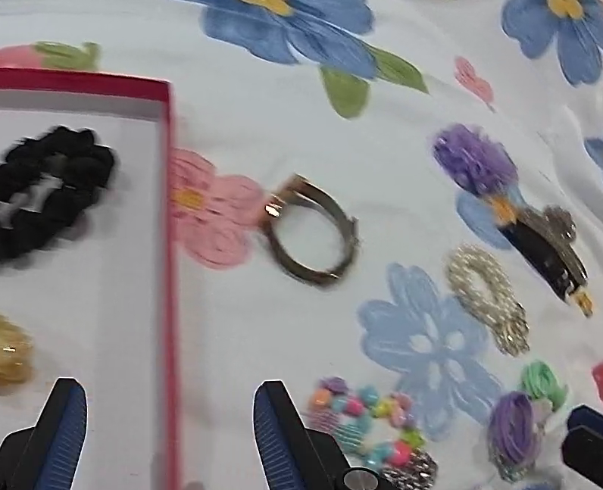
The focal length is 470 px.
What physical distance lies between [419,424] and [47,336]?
18.8 cm

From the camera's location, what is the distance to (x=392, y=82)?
0.450 m

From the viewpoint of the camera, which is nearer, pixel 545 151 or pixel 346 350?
pixel 346 350

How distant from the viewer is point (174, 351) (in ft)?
0.533

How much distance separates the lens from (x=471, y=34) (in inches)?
23.30

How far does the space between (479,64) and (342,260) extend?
480 mm

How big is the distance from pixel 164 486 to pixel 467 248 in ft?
0.849

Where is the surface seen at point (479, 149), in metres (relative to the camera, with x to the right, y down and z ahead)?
(0.167, -0.086, 0.402)

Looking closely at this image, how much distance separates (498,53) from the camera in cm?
60.2

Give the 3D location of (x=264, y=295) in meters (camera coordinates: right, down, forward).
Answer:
(-0.019, 0.025, 0.233)

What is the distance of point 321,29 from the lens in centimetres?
43.3

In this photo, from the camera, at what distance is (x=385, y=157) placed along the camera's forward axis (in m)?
0.357

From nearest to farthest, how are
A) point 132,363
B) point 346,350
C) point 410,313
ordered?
point 132,363 → point 346,350 → point 410,313

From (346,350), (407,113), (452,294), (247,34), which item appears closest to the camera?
(346,350)

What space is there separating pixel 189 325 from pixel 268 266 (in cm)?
5.8

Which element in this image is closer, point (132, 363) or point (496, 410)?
point (132, 363)

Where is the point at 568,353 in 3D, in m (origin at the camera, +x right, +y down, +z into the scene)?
(0.230, 0.081, 0.338)

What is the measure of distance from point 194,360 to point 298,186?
12.6 centimetres

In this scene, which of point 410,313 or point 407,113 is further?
point 407,113

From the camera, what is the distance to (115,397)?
16.8 centimetres

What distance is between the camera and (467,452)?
23.2 cm

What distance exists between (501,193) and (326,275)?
258mm

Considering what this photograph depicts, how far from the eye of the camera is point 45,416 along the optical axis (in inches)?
3.32
